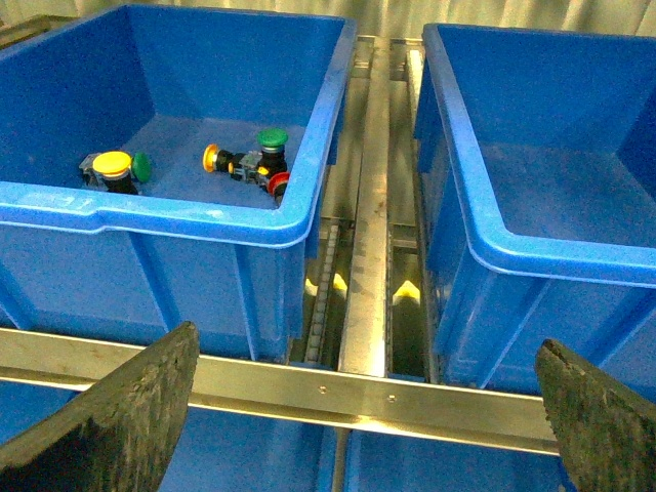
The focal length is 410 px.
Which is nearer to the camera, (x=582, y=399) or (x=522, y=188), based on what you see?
(x=582, y=399)

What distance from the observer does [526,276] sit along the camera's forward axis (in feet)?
0.772

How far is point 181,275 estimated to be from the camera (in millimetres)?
279

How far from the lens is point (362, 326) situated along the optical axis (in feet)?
1.107

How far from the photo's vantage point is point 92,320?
13.13 inches

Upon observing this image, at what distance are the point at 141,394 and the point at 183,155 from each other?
22.88 inches

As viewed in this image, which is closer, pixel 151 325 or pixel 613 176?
pixel 151 325

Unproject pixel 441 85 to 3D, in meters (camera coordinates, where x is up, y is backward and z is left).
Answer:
(0.164, -0.402, -0.113)

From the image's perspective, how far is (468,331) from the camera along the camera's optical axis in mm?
284

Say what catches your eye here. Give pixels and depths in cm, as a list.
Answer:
- red button [277,181]: 50.9 cm
- empty blue bin [533,251]: 21.5 cm
- metal roller track [368,236]: 42.3 cm
- cross rail [338,390]: 32.7 cm
- yellow button [111,165]: 45.6 cm

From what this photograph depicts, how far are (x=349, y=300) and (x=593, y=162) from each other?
0.514 m

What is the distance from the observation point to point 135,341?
1.142 ft

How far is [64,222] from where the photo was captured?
0.770 ft

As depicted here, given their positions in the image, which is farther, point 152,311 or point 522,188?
point 522,188

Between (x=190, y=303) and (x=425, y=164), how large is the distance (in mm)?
331

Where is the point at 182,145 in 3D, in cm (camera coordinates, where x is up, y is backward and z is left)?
(16.3, -62.2, 21.9)

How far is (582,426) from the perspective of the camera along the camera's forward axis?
0.274 feet
